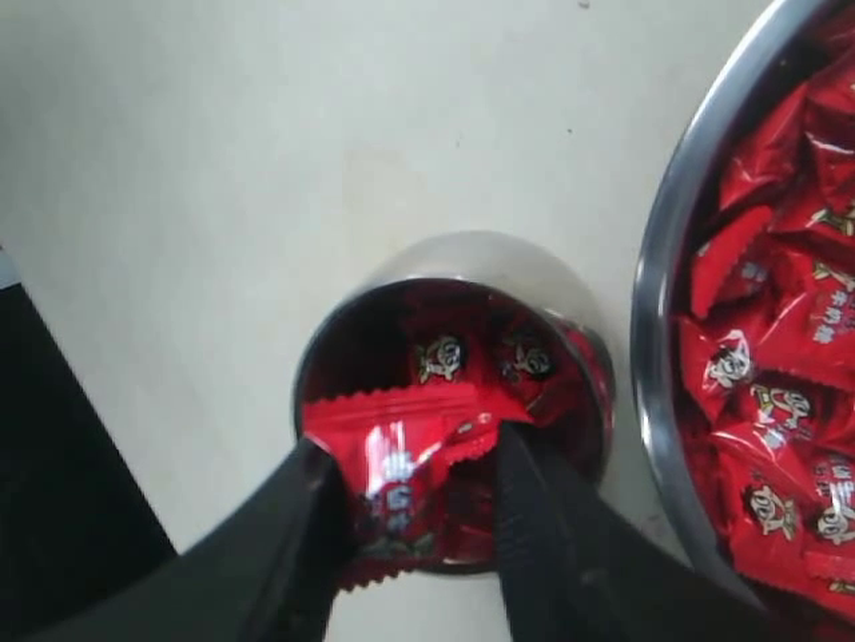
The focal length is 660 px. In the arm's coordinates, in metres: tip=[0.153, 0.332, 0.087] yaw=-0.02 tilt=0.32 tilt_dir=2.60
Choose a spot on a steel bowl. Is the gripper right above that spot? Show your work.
Steel bowl: pixel (770, 59)
Where the gripper would land: (422, 468)
Gap right in the picture ≈ 0.061 m
Gap up in the picture ≈ 0.078 m
Picture right, in the arm's axes = (cos(yaw), sin(yaw)) = (cos(-0.02), sin(-0.02)) = (1.000, -0.020)
Picture up, in the arm's axes = (-sin(yaw), cos(yaw)) = (0.020, 1.000)
Move = gap right * picture right + gap up * picture up = 0.061 * (1.000, -0.020) + 0.078 * (0.020, 1.000) = (0.063, 0.077) m
New position = tip + move = (0.153, 0.332) + (0.063, 0.077) = (0.216, 0.409) m
Distance to move = sqrt(0.063^2 + 0.077^2) = 0.099 m
Lined up (within 0.02 m)? 0.099 >= 0.02, so no
